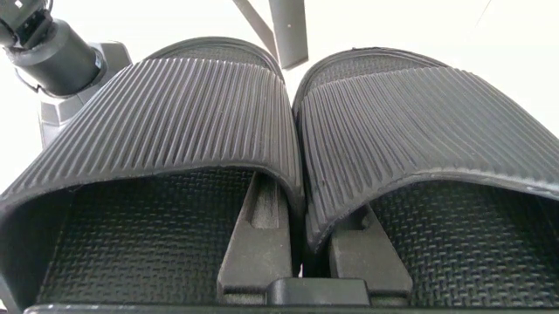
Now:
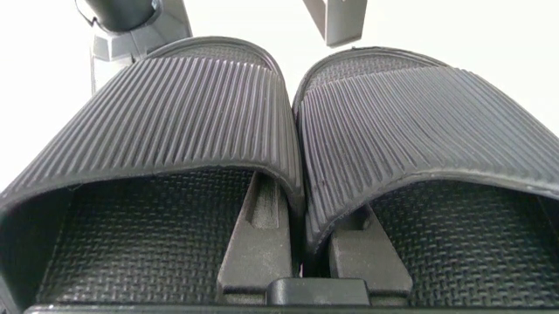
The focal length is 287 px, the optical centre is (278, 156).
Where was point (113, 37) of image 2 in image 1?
[61, 101]
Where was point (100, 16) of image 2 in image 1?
[44, 83]
